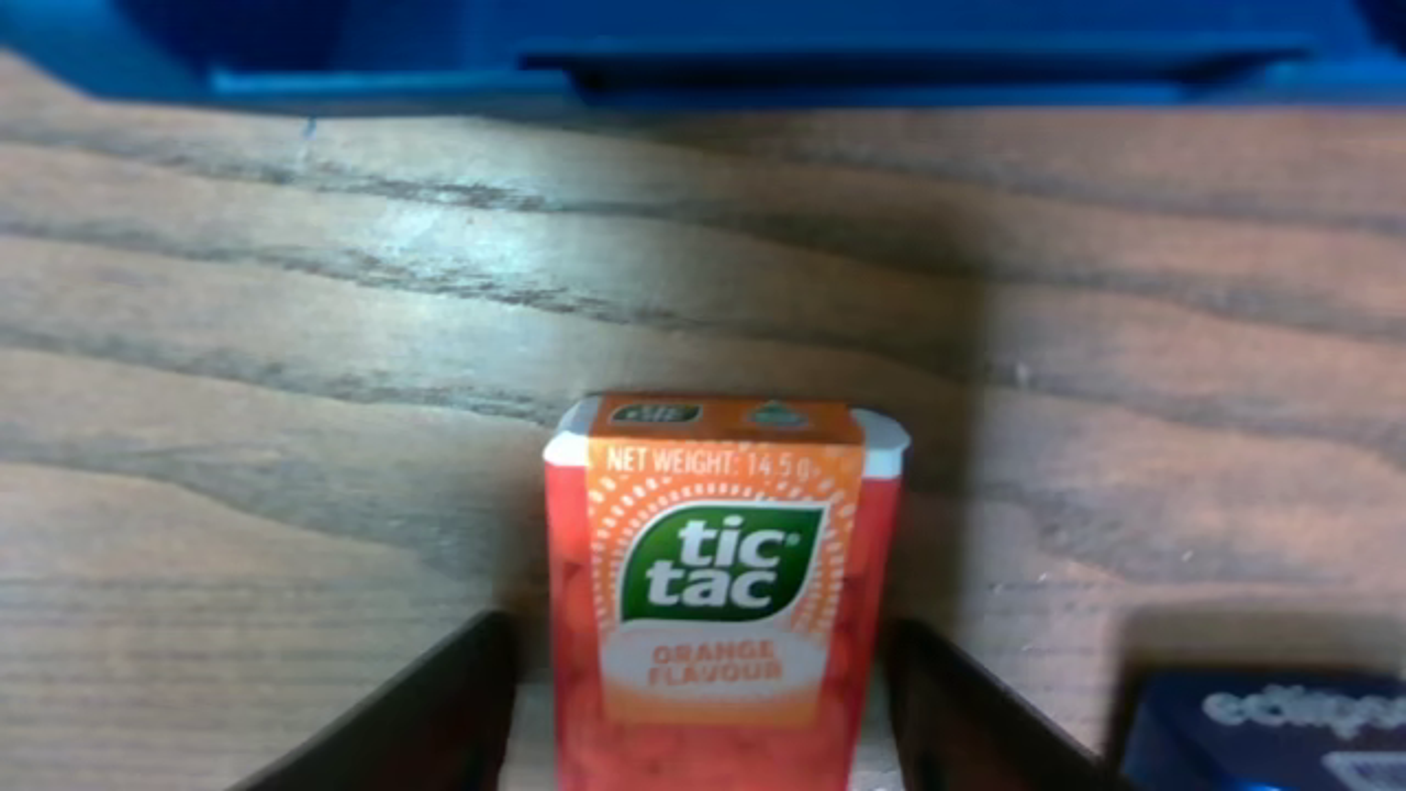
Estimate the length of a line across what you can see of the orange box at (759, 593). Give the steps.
Physical span ≈ 3.7 cm
Edge pixels: (552, 593), (879, 593)
Span in pixels = 879 - 552 = 327 px
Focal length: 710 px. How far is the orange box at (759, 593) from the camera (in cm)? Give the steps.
Distance from the camera = focal length * physical span / span in pixels = 710 * 3.7 / 327 = 8.0 cm
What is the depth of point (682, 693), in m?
0.083
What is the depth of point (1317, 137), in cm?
8.4
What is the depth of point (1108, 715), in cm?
10.4
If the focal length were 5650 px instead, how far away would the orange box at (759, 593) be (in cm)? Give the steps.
Distance from the camera = focal length * physical span / span in pixels = 5650 * 3.7 / 327 = 63.9 cm
